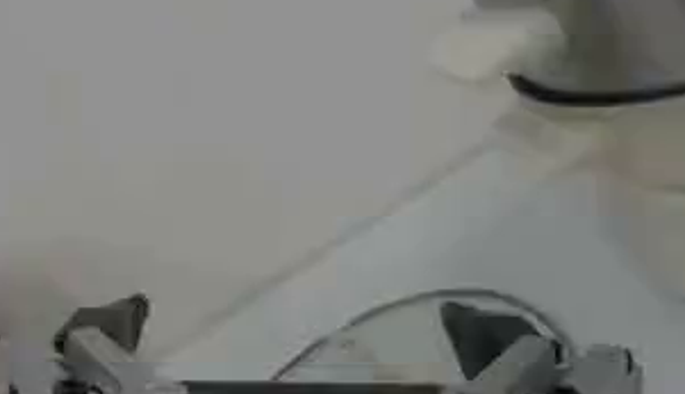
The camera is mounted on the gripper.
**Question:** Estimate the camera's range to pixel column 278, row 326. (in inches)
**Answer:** About 27.0 inches.

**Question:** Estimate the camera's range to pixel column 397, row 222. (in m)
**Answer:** About 0.709 meters.

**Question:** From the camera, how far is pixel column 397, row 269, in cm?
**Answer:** About 64.6 centimeters.

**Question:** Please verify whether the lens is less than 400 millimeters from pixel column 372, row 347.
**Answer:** No.

